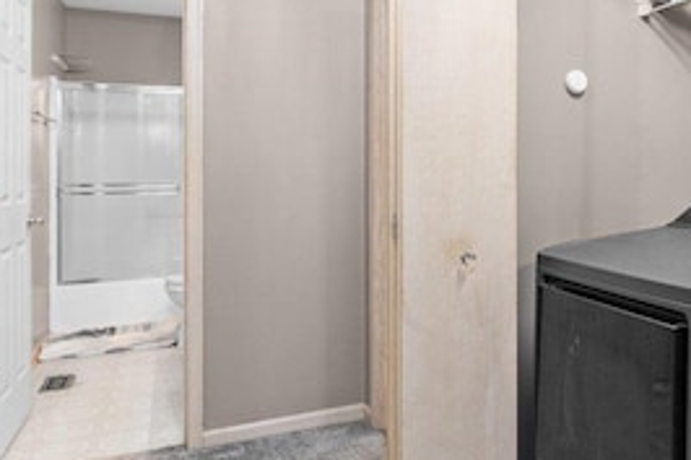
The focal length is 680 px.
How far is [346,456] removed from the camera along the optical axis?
2.82 m

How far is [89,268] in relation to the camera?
551cm

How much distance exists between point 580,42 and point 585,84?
0.48 ft

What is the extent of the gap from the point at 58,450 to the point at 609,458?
235 centimetres

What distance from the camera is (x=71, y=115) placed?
5530mm

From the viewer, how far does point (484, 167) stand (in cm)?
174

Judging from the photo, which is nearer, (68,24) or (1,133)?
(1,133)

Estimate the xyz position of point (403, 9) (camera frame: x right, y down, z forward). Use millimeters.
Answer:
(149, -534, 1618)

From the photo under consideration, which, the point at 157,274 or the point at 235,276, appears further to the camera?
the point at 157,274

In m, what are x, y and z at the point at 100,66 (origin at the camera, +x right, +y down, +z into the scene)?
(-1.65, -1.20, 5.42)

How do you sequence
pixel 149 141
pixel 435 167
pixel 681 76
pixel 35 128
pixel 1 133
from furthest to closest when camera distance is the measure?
pixel 149 141 → pixel 35 128 → pixel 1 133 → pixel 681 76 → pixel 435 167

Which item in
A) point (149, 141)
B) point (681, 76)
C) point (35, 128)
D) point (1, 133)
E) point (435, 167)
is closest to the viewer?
point (435, 167)

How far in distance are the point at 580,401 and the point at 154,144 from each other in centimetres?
475

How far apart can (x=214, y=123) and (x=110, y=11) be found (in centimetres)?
290

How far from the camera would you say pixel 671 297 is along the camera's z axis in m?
1.26

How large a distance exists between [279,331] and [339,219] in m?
0.53

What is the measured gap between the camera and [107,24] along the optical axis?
5.40 meters

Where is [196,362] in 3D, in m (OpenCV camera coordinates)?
(-0.53, 0.50, 2.98)

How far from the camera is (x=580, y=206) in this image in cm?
217

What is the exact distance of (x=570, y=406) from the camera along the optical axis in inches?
64.0

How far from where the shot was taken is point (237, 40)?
2.92 m

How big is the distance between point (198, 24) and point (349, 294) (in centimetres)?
128

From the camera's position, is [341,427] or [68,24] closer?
[341,427]
